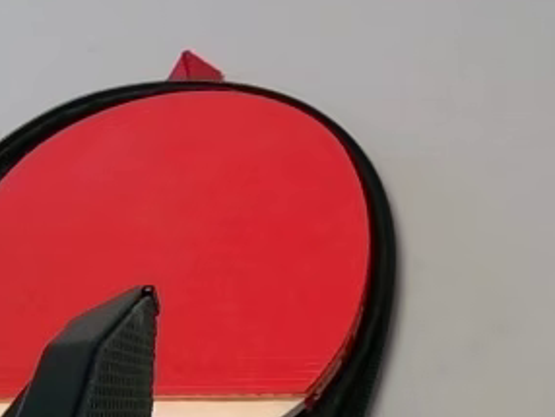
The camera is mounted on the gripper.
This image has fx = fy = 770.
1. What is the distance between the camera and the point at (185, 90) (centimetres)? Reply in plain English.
The point at (185, 90) lies at roughly 28.1 cm from the camera.
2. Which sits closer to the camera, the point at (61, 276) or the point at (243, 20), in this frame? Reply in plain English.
Comparing the point at (61, 276) with the point at (243, 20), the nearer to the camera is the point at (61, 276).
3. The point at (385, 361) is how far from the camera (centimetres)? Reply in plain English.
The point at (385, 361) has a depth from the camera of 22.6 cm.
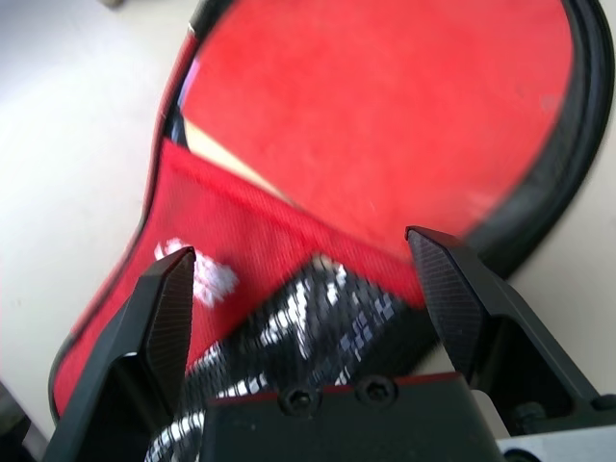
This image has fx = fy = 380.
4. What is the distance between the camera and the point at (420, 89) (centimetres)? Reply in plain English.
The point at (420, 89) lies at roughly 16.4 cm from the camera.
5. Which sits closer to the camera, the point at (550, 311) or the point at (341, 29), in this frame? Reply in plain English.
Comparing the point at (550, 311) with the point at (341, 29), the nearer to the camera is the point at (550, 311).
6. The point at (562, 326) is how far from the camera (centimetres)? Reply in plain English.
The point at (562, 326) has a depth from the camera of 13.8 cm.
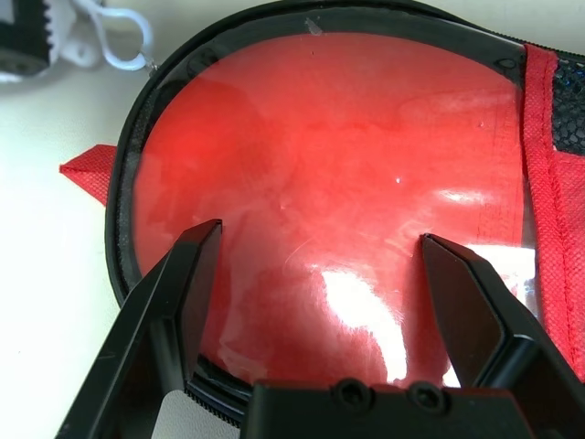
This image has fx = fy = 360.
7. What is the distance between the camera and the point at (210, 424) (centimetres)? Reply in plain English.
The point at (210, 424) lies at roughly 12.6 cm from the camera.
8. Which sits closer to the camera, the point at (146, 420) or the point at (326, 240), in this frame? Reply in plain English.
Comparing the point at (146, 420) with the point at (326, 240), the nearer to the camera is the point at (146, 420).
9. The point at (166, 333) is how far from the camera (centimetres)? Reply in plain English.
The point at (166, 333) has a depth from the camera of 7.8 cm.
